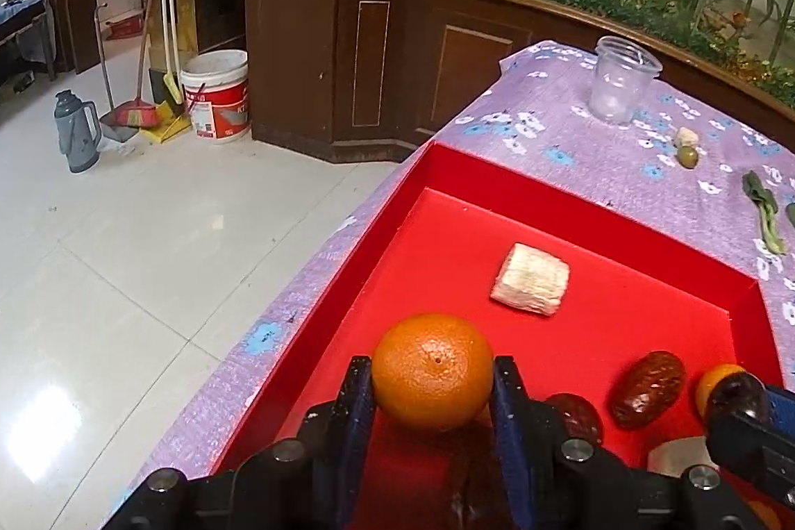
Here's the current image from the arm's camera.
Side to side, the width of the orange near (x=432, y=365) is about 31 mm.
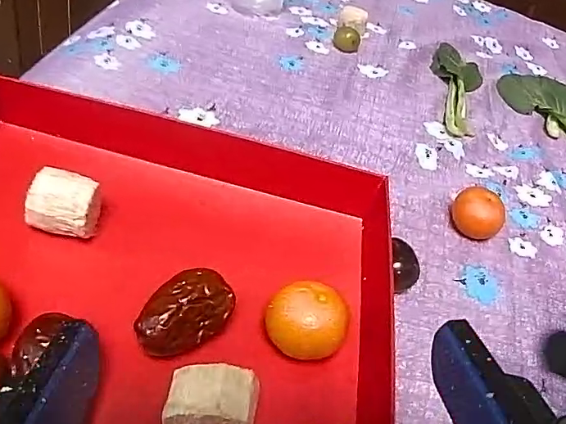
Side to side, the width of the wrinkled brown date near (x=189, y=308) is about 29 mm.
